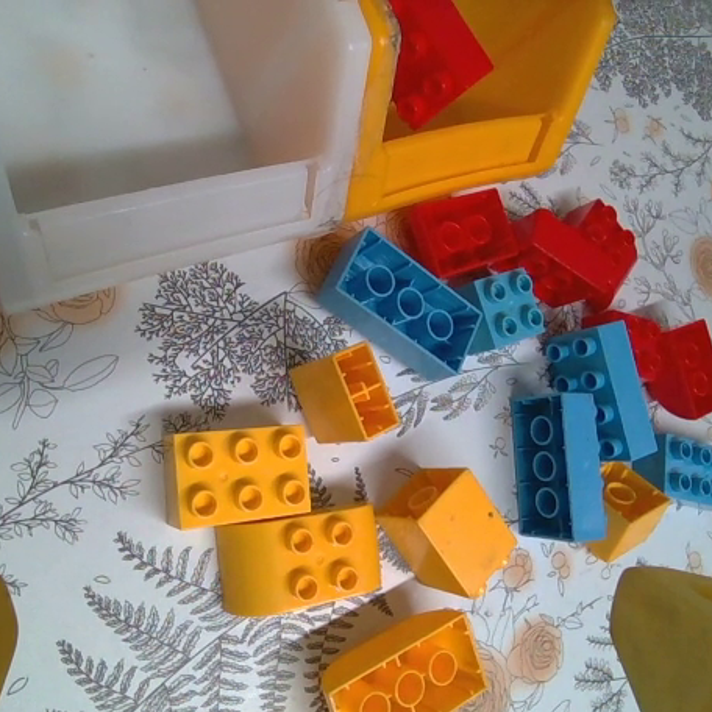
The blue studded plastic brick at pixel column 377, row 288, as compared with the long blue brick at pixel column 590, row 359, is found further to the left in the image.
the location of the white rectangular plastic bin at pixel column 133, row 139 relative to the long blue brick at pixel column 590, row 359, in camera left/right, up/down, forward/back: 20 cm to the left, 8 cm up and 6 cm back
In this shot, the vertical image direction of the blue studded plastic brick at pixel column 377, row 288 with respect to the white rectangular plastic bin at pixel column 133, row 139 is down.
